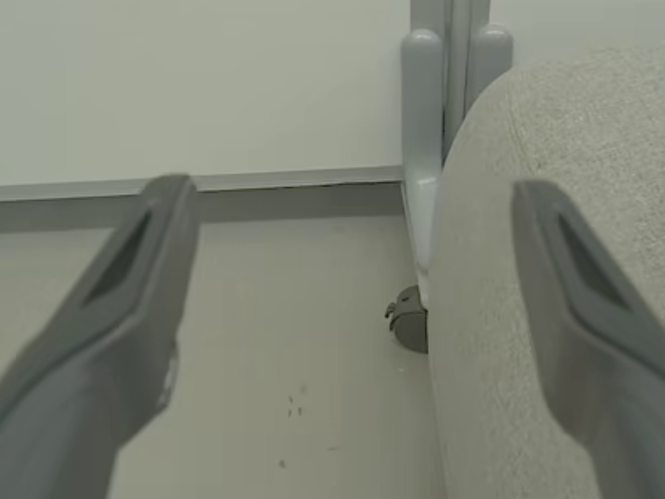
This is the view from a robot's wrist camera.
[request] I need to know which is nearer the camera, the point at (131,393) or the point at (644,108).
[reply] The point at (131,393).
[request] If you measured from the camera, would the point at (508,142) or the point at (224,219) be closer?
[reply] The point at (508,142).
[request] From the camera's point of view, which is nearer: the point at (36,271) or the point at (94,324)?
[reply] The point at (94,324).
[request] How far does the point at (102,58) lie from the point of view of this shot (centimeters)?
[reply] 79.4 cm.
